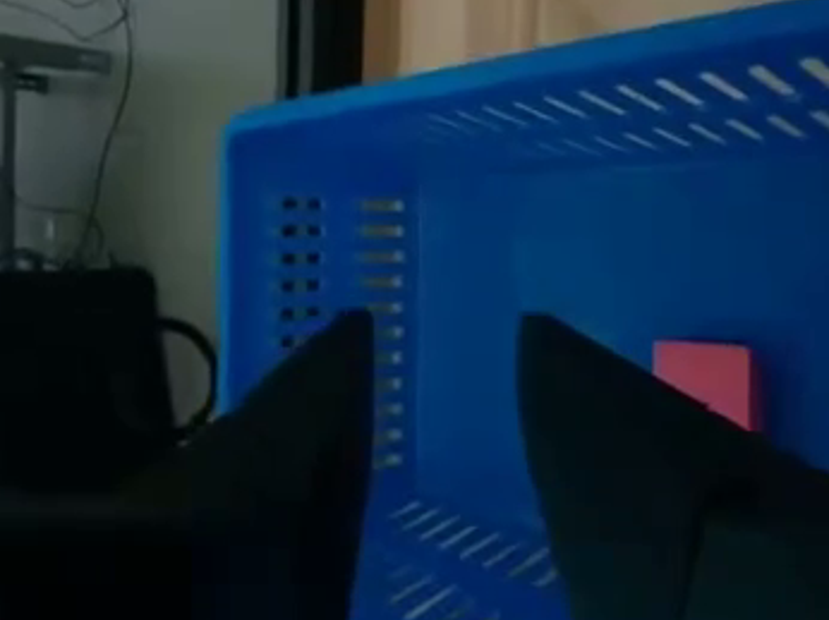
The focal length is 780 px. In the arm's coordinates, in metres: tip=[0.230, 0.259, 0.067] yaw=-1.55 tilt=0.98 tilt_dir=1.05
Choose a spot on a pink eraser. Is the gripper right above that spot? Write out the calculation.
Pink eraser: at (705, 367)
Going straight down, the gripper lands at: (707, 334)
Offset right in the image ≈ 0.000 m
Offset up in the image ≈ -0.006 m
Image right, in the arm's axes = (cos(yaw), sin(yaw)) = (cos(-1.55), sin(-1.55)) = (0.021, -1.000)
Image up, in the arm's axes = (-sin(yaw), cos(yaw)) = (1.000, 0.021)
Move = offset right × image right + offset up × image up = 0.000 × (0.021, -1.000) + (-0.006) × (1.000, 0.021) = (-0.006, 0.000) m
New position = tip + move = (0.230, 0.259) + (-0.006, 0.000) = (0.224, 0.259) m
Length of the move = √((-0.006)² + 0.000²) = 0.006 m
Lined up (within 0.02 m)? 0.006 < 0.02, so yes
